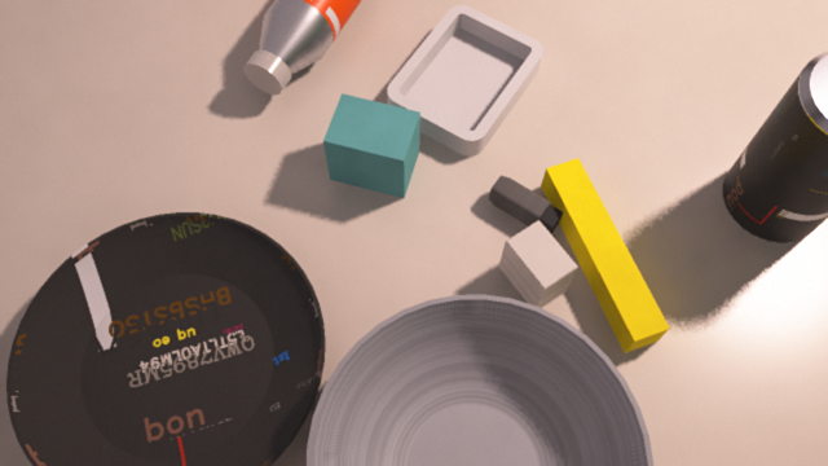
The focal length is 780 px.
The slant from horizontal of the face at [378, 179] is 90 deg.
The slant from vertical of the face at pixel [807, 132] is 0 deg.
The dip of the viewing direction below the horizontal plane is 64 deg.
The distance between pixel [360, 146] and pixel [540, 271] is 13 cm.
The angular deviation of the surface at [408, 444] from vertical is 83 deg.
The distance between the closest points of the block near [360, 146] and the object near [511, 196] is 5 cm.
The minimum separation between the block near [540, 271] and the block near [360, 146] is 8 cm.
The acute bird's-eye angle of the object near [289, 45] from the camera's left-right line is 64 deg.
